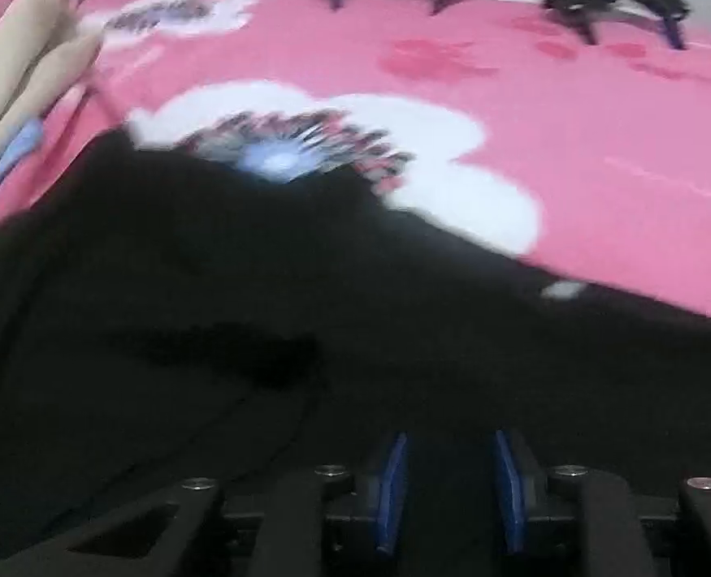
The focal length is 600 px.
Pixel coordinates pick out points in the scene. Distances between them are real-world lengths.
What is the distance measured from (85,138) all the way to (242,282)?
185mm

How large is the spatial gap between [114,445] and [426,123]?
25.0cm

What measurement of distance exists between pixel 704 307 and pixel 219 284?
0.18m

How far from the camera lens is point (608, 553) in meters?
0.06

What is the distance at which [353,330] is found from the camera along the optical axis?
0.651 feet

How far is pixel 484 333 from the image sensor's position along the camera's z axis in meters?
0.20

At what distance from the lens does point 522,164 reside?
299 millimetres

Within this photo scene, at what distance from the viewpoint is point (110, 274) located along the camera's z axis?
21.2 cm

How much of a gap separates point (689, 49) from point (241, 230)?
1.742 feet

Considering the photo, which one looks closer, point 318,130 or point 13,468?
point 13,468

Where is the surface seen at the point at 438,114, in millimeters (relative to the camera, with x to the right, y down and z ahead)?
(48, -105, 352)

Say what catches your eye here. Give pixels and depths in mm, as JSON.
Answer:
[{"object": "pink floral bedspread", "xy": [663, 165], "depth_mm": 301}]

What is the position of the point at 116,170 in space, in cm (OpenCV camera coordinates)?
(-10.3, -4.9, 24.2)

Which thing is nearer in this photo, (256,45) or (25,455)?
(25,455)

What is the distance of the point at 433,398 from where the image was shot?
17.5cm

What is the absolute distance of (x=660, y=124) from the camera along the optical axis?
352 mm

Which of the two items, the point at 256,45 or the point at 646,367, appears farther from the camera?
the point at 256,45

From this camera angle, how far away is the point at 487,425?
165 mm
